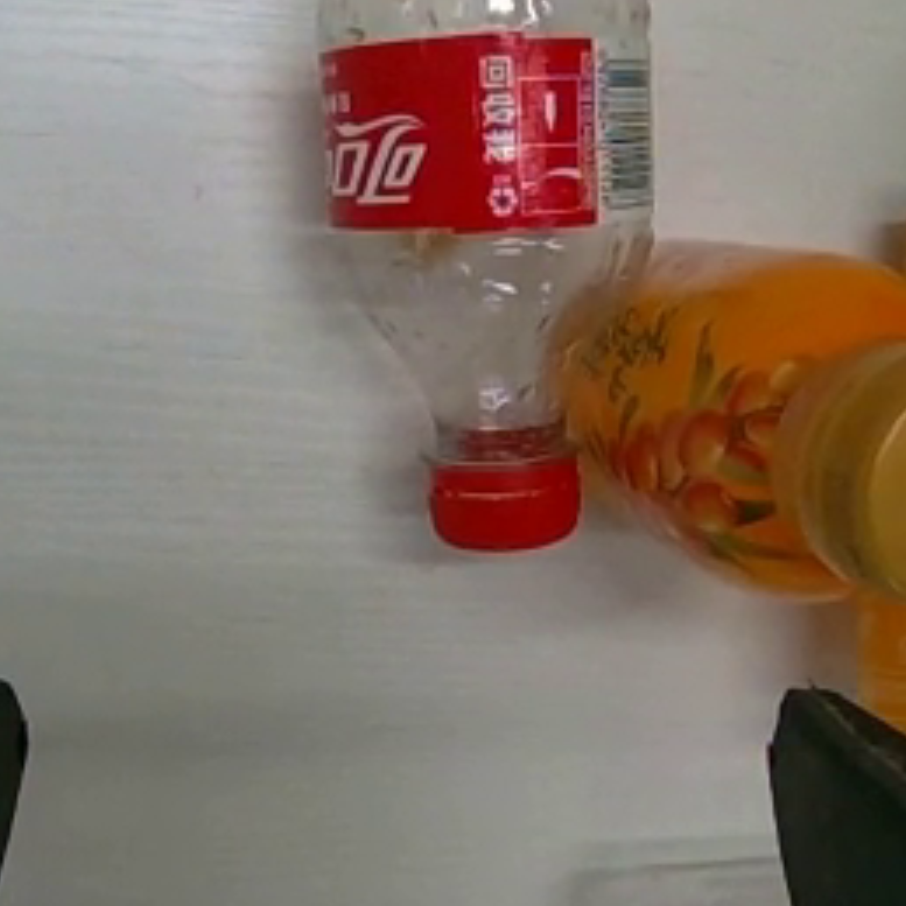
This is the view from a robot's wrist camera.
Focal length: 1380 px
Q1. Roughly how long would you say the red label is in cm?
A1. I'd put the red label at 4.7 centimetres.

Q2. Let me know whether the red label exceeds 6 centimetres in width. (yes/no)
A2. no

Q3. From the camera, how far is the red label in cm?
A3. 22.6 centimetres or so.

